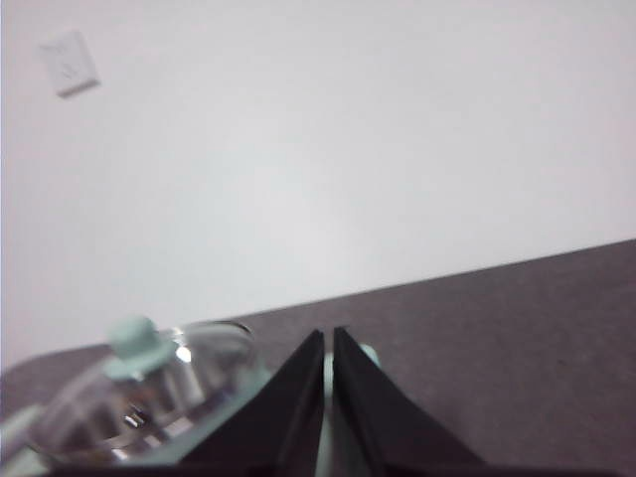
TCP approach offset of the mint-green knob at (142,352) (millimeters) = 160
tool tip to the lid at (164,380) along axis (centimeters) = 16
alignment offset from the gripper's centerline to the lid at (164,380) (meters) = left by 0.12, down by 0.14
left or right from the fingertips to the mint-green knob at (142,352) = left
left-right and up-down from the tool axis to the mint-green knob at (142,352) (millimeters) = left by 128, down by 116
